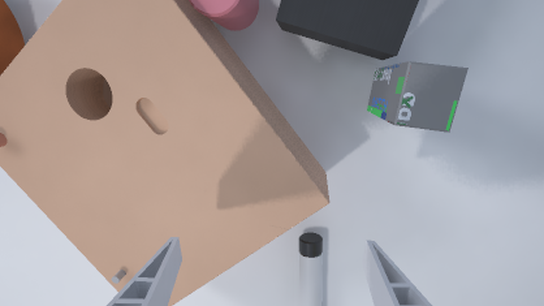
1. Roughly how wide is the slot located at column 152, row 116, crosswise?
1.0 cm.
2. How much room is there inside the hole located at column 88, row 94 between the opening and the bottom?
3.1 cm.
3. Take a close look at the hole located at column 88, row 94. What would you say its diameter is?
2.6 cm.
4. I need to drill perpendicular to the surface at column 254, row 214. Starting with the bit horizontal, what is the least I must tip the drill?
90°.
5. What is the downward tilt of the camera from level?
76°.
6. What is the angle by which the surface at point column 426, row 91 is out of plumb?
90°.
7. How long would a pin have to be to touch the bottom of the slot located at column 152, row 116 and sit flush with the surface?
0.3 cm.
